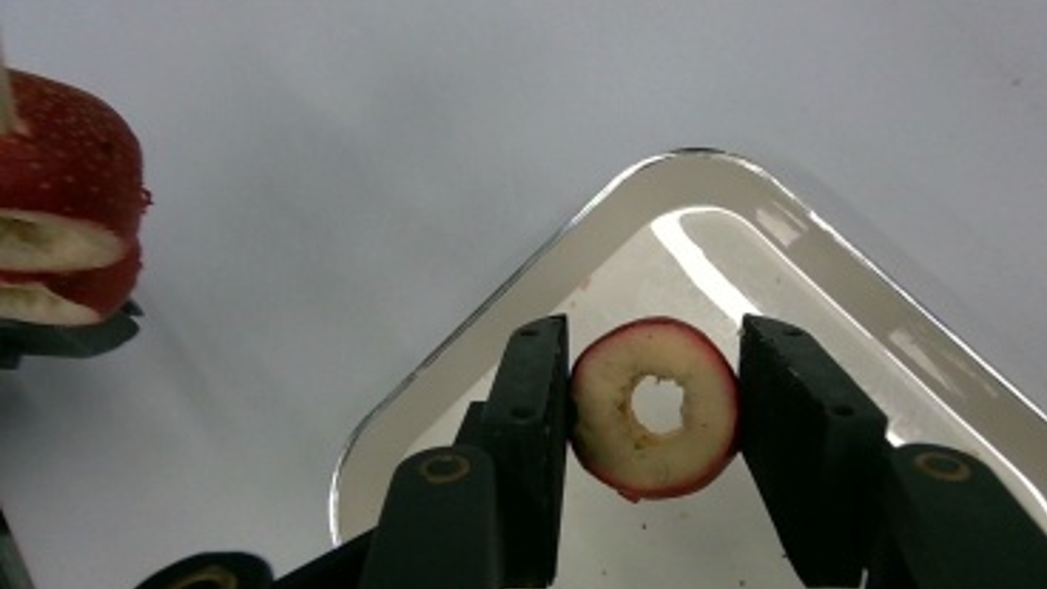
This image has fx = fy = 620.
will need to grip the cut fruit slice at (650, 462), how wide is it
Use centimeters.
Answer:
2.1 cm
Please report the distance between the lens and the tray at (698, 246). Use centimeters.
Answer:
17.2 cm
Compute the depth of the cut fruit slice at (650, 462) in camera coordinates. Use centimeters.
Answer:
8.2 cm
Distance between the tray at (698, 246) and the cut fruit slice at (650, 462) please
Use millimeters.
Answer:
101 mm
